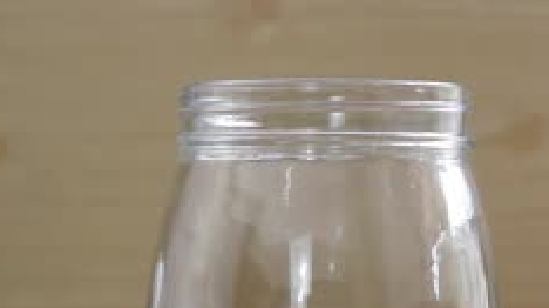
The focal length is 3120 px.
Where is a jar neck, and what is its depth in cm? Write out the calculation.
Pixel: (322, 118)
Edge pixels: (184, 121), (463, 118)
Apparent span = √((463 - 184)² + (121 - 118)²) = 279 px
Actual span ≈ 9.9 cm
Distance = focal length · actual span / apparent span = 3120 · 9.9 / 279 = 110.7 cm
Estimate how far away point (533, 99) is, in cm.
138.7
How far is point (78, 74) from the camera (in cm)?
140.8
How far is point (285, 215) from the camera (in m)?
1.09
